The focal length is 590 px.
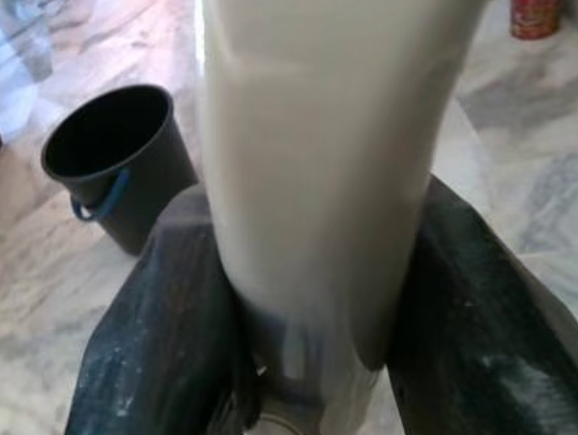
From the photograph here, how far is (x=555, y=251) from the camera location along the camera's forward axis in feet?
3.252

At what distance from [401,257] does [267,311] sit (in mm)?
18

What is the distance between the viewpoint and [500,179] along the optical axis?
1.117 meters

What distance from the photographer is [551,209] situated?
1.044m

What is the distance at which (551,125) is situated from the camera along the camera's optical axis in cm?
117.1

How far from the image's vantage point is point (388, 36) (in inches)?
3.45

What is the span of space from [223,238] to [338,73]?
36 millimetres

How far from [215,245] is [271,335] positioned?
0.041 feet

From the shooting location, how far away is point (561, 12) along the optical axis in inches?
54.12

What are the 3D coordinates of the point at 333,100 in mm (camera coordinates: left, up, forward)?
(-7, 18, 92)

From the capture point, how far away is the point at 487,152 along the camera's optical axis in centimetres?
117.0

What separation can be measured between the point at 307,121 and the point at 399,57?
0.054 ft

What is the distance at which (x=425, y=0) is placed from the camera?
8.5cm

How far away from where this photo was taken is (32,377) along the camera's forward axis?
1.110 meters

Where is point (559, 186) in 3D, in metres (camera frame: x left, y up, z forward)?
(-0.466, 0.054, 1.071)

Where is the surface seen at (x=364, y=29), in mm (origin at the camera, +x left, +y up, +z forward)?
(-11, 27, 87)

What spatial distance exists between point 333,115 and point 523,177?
1.094 m
